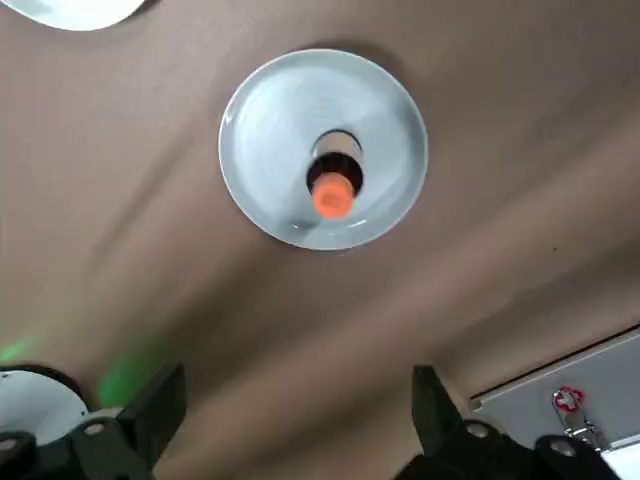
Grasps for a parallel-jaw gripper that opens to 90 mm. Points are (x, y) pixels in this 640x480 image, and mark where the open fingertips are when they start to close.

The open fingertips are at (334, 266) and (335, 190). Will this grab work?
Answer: No

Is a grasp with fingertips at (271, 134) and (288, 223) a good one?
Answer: No

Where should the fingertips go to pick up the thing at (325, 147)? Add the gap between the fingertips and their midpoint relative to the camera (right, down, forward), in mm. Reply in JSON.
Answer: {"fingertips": [[301, 180], [370, 185]], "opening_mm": 53, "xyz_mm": [11, -47, 293]}

